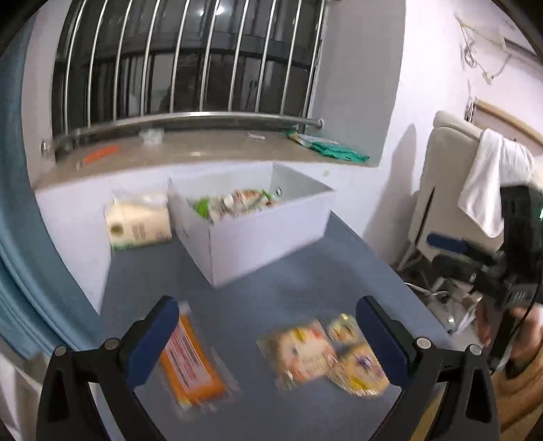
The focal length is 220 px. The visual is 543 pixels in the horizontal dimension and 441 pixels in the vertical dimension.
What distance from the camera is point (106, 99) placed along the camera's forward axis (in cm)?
59.4

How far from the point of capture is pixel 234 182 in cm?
50.6

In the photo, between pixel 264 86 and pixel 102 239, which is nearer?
pixel 102 239

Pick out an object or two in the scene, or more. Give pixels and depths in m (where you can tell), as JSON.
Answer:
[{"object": "orange packet", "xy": [190, 364], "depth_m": 0.199}, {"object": "yellow-red packet", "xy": [300, 353], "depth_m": 0.230}, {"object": "paper-towel roll pack", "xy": [138, 224], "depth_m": 0.353}, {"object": "blue-grey table", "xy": [290, 294], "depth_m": 0.340}, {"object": "white towel", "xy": [493, 182]}, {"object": "white box", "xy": [259, 234], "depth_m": 0.340}]

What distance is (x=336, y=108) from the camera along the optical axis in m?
0.934

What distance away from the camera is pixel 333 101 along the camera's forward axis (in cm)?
94.8

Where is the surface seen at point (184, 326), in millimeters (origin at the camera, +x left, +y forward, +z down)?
(115, 242, 138)

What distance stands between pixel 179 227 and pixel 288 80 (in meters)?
0.877

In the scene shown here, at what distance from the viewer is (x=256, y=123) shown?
1.047 m

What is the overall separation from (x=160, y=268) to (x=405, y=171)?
3.480 ft

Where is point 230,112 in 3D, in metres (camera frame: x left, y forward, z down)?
(0.178, 0.853, -0.475)

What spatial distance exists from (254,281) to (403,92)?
880 millimetres

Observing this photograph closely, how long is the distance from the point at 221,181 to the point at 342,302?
359 millimetres

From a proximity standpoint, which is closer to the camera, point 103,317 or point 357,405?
point 357,405

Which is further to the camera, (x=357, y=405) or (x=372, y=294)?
(x=372, y=294)

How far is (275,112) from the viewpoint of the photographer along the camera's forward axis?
3.214 ft

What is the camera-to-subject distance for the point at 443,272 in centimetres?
13.0

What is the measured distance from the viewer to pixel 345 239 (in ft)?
1.667
